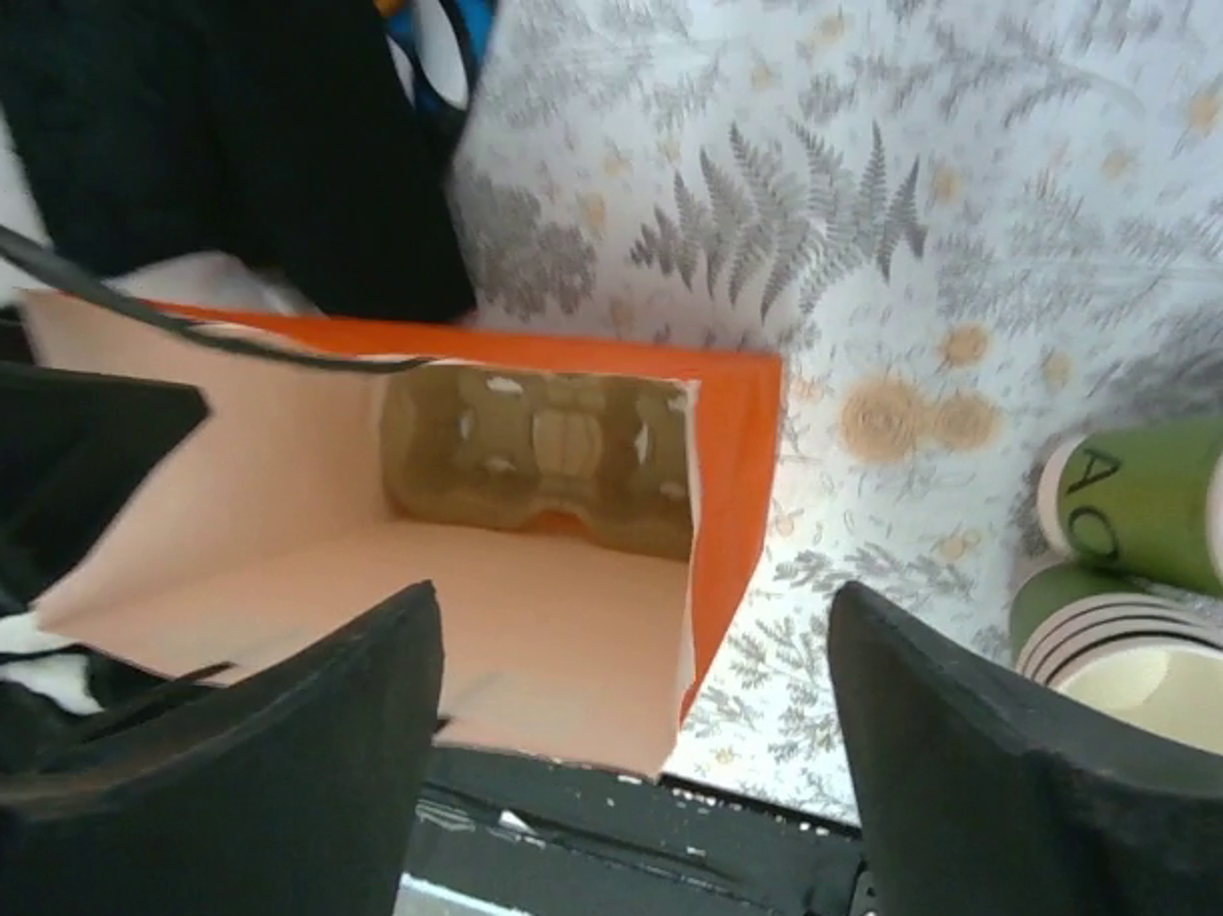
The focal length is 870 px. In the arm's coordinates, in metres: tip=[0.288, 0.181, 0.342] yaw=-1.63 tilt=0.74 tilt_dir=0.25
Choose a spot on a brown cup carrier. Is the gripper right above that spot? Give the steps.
Brown cup carrier: pixel (514, 445)
Where the gripper would land: (806, 418)
Error right in the picture ≈ -0.151 m
Error up in the picture ≈ -0.014 m
Picture right, in the arm's axes = (cos(yaw), sin(yaw)) = (cos(-1.63), sin(-1.63)) = (-0.059, -0.998)
Picture up, in the arm's axes = (-sin(yaw), cos(yaw)) = (0.998, -0.059)
Move = error right × picture right + error up × picture up = -0.151 × (-0.059, -0.998) + (-0.014) × (0.998, -0.059) = (-0.005, 0.152) m
Target = tip + move = (0.288, 0.181) + (-0.005, 0.152) = (0.283, 0.333) m
Distance to move = √((-0.005)² + 0.152²) = 0.152 m
Lined up (within 0.02 m)? 0.152 ≥ 0.02, so no
